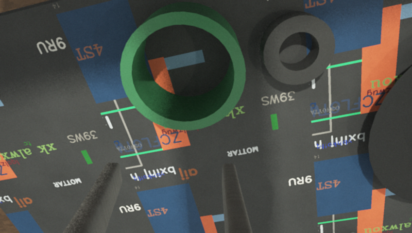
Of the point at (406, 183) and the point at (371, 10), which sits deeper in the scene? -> the point at (406, 183)
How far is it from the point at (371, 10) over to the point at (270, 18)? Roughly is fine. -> around 8 centimeters
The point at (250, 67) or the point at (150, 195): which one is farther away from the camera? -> the point at (150, 195)
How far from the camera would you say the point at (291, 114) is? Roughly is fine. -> around 29 centimeters
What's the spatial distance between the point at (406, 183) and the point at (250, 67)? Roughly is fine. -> around 21 centimeters
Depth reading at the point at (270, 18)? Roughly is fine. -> around 24 centimeters
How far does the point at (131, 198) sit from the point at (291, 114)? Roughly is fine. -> around 20 centimeters
